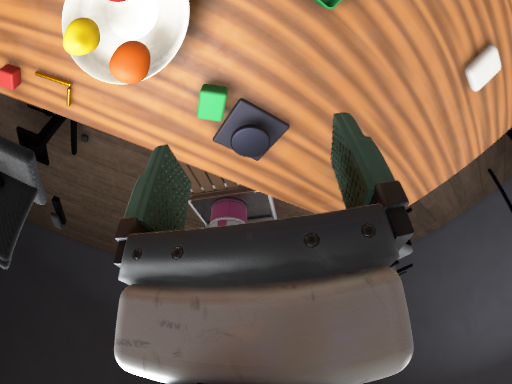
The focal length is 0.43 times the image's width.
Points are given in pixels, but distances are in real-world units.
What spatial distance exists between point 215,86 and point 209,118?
0.05 metres

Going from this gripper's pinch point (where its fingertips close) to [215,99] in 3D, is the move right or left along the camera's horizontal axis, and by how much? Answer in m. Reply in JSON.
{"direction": "left", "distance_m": 0.055}

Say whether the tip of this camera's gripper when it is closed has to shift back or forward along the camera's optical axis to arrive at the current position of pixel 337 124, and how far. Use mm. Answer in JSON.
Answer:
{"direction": "back", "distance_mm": 25}

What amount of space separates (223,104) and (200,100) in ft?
0.11

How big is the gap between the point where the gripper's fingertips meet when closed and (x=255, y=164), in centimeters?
31.4

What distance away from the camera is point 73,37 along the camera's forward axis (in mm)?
139

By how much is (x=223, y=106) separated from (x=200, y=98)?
0.04 meters

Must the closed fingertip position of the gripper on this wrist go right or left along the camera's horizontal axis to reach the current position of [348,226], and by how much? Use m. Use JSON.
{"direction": "right", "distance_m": 0.030}

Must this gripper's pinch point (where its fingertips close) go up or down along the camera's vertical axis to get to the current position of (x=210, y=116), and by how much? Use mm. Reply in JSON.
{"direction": "up", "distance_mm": 89}

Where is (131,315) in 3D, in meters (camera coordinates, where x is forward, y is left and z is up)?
(0.056, 0.040, -0.040)

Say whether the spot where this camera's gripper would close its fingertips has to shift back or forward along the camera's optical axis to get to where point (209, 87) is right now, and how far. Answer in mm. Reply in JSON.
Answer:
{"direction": "forward", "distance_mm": 160}

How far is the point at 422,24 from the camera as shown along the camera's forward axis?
0.644 ft

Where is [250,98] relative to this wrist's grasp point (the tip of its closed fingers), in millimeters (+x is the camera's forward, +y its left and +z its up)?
(194, 7, 121)

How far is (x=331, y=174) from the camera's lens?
471 mm

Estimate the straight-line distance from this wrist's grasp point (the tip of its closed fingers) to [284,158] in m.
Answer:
0.31

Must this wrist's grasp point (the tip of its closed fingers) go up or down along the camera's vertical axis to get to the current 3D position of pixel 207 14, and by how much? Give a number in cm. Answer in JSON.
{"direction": "up", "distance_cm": 20.3}

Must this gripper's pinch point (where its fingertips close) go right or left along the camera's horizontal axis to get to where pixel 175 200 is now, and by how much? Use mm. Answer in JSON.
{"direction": "left", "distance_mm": 45}

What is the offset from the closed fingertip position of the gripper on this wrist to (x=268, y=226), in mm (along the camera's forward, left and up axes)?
(-61, -6, -35)

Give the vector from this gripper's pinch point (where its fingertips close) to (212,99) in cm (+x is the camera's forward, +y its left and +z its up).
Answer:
(16.1, 6.0, 10.7)

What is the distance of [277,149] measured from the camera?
0.41 metres
